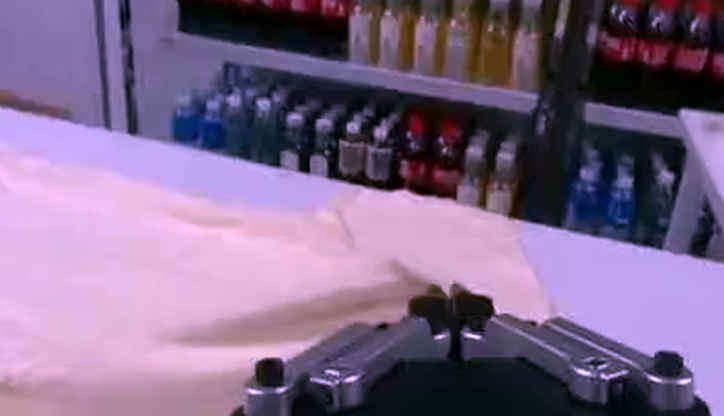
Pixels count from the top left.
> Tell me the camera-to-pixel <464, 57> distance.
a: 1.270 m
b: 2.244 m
a
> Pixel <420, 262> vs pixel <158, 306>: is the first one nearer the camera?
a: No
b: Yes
a
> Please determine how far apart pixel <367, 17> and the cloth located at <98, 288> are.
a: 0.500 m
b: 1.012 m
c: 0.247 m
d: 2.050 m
b
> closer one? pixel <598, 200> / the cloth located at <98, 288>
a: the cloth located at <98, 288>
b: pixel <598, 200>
a
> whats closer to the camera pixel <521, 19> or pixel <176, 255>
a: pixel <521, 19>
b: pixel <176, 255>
b
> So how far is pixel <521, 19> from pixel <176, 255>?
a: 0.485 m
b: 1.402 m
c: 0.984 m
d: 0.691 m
c
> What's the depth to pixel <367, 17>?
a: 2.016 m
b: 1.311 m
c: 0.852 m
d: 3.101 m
b
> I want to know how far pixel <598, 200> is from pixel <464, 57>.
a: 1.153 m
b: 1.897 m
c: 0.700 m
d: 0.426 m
d
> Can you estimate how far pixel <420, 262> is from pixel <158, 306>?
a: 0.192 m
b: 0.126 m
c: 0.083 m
a
